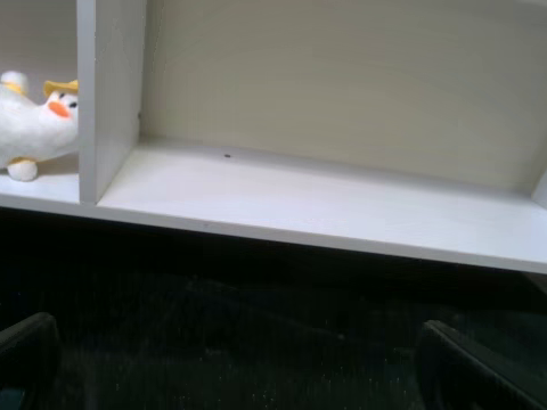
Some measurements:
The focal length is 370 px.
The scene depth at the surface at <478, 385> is 76 millimeters.
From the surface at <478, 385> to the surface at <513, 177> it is 560 millimeters.
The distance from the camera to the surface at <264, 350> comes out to 310 millimeters.
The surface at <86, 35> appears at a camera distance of 234 millimeters.
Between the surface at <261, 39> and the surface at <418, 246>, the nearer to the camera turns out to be the surface at <418, 246>.
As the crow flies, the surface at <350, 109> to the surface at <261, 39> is 139 millimeters.
